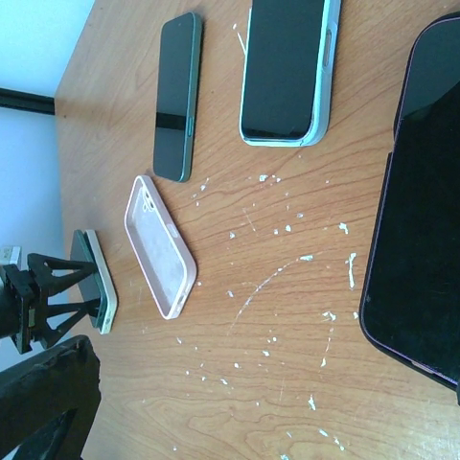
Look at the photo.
### To measure how far the teal-edged phone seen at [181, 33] is from the gripper, holding the tape's zero end at the teal-edged phone, which way would the tape run as seen from the camera, right or left?
Right

### Hand placement for shoving the teal-edged phone away from the gripper: left or right side of it, from the camera's view?
Right

